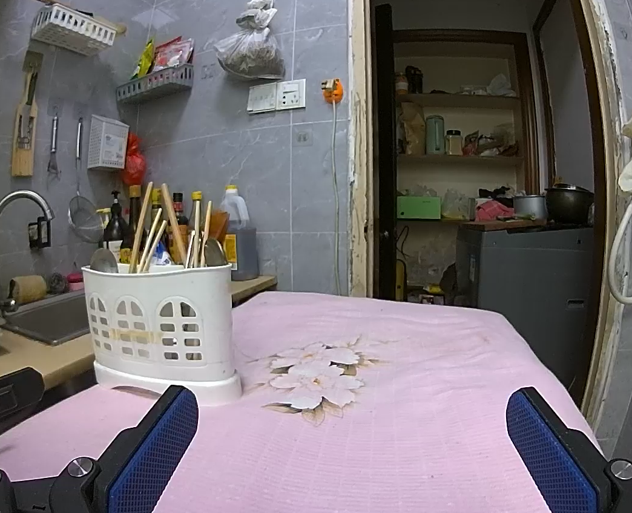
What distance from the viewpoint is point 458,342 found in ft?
1.501

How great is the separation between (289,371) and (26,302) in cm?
72.8

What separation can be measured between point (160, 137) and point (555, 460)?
1.266 m

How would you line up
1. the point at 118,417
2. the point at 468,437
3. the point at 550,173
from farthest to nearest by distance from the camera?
the point at 550,173 > the point at 118,417 > the point at 468,437

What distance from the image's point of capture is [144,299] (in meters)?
0.316

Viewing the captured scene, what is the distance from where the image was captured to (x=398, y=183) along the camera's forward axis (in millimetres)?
2202

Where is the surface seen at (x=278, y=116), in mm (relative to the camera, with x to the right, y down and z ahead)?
(-109, -388, 980)

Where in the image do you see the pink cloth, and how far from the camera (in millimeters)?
[382, 481], 205 millimeters

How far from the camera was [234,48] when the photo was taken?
2.945 ft

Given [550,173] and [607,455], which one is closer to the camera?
[607,455]

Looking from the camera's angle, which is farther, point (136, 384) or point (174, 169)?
point (174, 169)

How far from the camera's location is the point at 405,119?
209.8 centimetres

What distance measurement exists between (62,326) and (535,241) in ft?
4.751

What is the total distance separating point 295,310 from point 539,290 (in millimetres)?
969

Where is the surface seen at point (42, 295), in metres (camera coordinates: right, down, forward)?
(-0.685, 0.082, 0.741)

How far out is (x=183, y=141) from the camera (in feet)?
3.544

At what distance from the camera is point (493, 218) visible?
176.9 centimetres

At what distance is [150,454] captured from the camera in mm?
77
